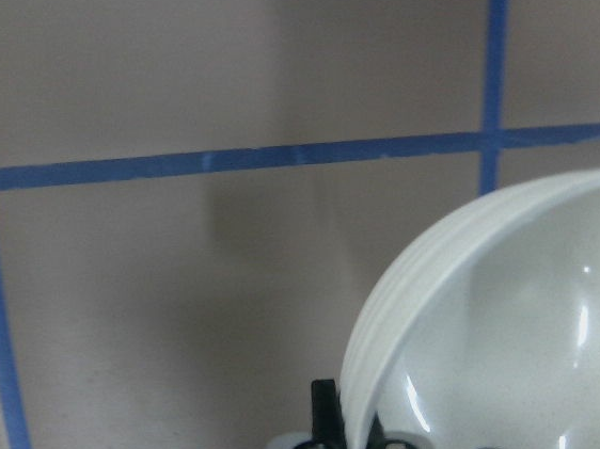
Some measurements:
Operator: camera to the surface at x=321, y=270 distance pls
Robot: ~25.3 cm.
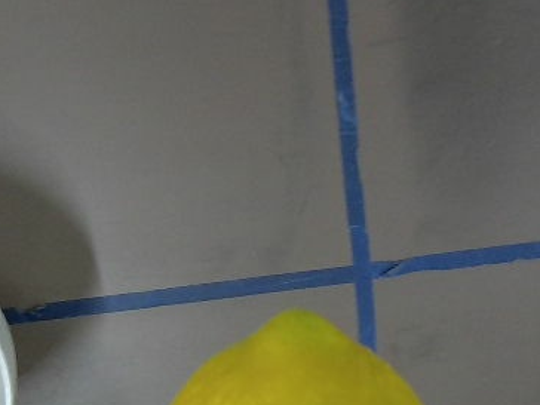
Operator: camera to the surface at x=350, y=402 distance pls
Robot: ~13.2 cm.
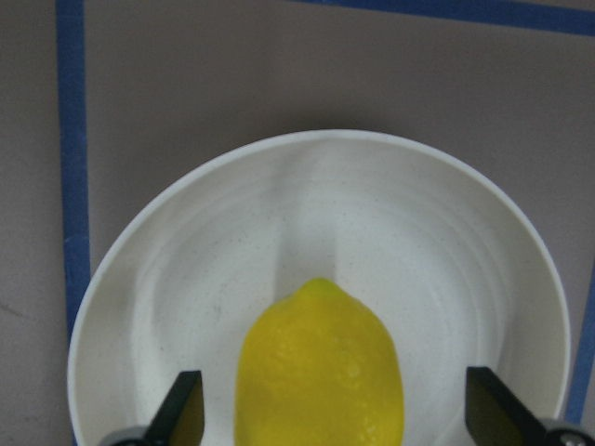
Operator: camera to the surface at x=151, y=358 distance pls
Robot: ~18.1 cm.
